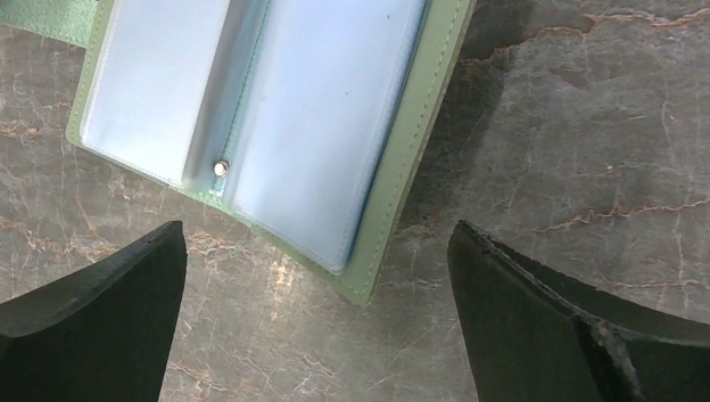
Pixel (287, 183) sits 0.16 metres from the camera.
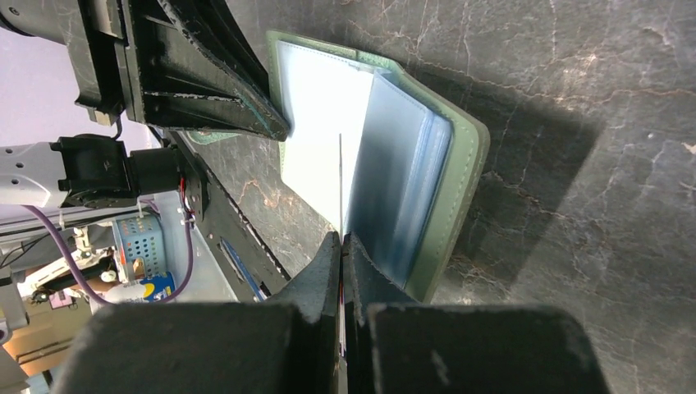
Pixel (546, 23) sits 0.11 metres from the camera.
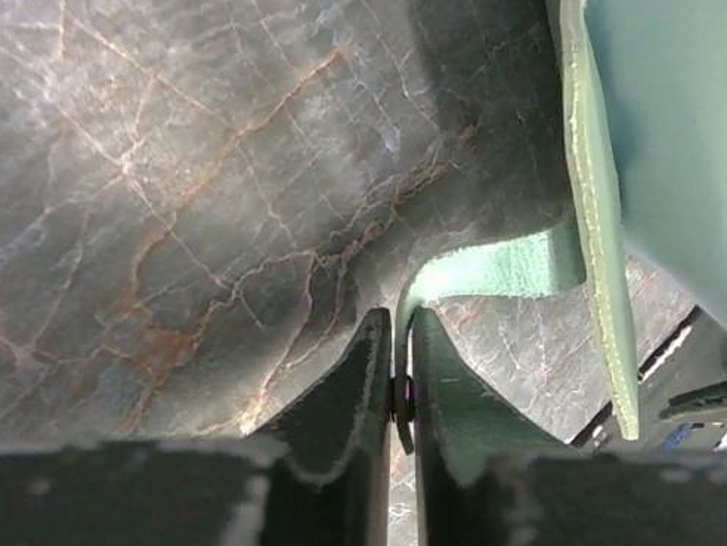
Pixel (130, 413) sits 0.12 metres from the camera.
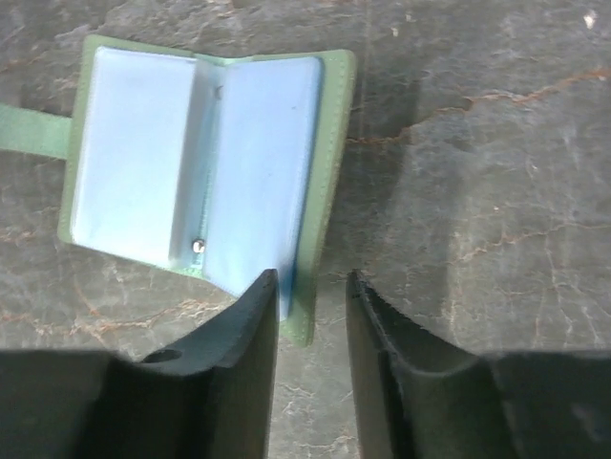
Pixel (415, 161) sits 0.17 metres from the camera.
